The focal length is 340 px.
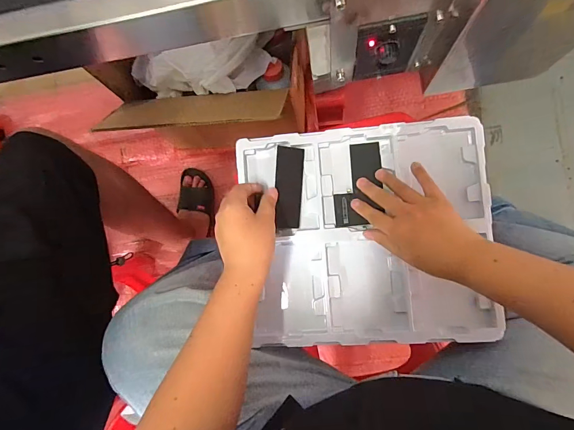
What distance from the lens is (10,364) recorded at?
1.300 feet

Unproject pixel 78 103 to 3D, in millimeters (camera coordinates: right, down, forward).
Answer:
(-692, -372, 1143)

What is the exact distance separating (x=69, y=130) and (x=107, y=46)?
619mm

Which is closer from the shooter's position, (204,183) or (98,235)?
(98,235)

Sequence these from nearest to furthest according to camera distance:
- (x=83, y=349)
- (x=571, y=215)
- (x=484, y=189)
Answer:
(x=484, y=189), (x=83, y=349), (x=571, y=215)

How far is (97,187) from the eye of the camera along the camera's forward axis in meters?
0.662

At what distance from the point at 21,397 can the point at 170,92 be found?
0.587m

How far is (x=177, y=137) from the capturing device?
95.1cm

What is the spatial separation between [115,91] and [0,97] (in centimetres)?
57.9

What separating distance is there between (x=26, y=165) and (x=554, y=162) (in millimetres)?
1210

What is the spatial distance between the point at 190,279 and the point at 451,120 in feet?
1.381

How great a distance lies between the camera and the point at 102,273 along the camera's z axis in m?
0.580

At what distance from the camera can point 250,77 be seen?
72.7cm

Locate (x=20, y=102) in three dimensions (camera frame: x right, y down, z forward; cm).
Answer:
(-81.2, -34.3, 104.8)

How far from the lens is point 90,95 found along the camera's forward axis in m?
1.157

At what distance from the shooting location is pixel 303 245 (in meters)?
0.461

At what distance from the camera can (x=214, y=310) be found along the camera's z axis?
34.6 cm

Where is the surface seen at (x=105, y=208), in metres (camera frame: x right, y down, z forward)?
(-0.357, -0.013, 0.676)

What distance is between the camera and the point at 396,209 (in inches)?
15.73

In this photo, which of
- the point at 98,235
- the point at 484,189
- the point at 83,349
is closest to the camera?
the point at 484,189

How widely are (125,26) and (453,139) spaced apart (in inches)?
25.40

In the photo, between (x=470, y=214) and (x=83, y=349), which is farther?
(x=83, y=349)

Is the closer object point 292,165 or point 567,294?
point 567,294
